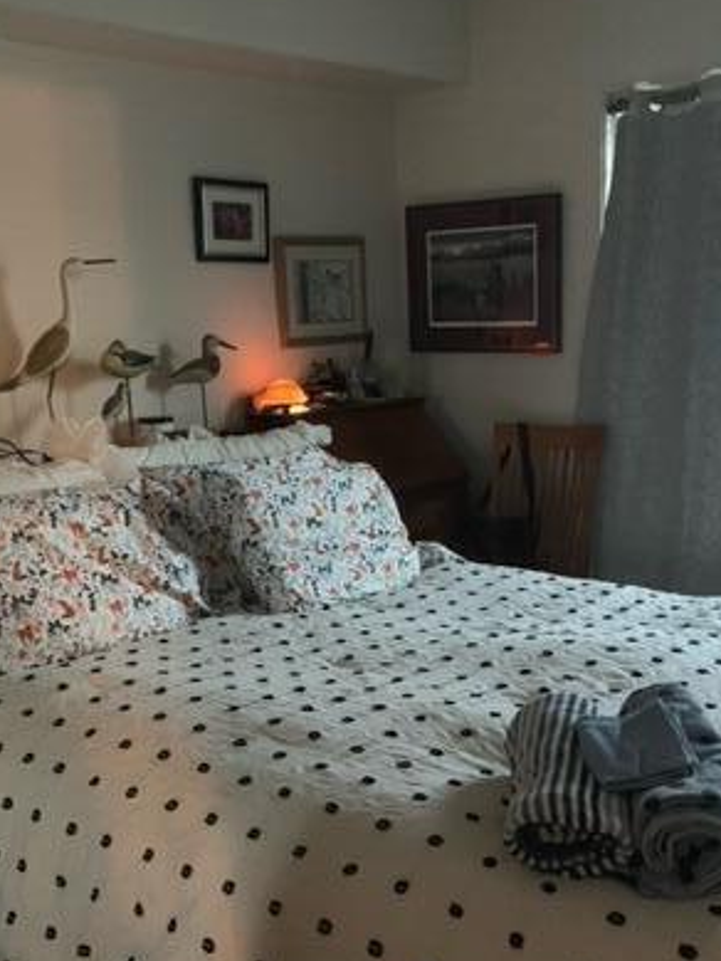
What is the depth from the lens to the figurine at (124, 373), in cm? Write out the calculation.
Edges: (133, 348), (108, 426)
Actual size parallel to the image plane ≈ 22.5 cm
Size in the image = √((133 − 108)² + (426 − 348)²) = 82 px
Focal length ≈ 1190 px
Depth = focal length × actual size ÷ size in the image = 1190 × 22.5 ÷ 82 = 326.5 cm
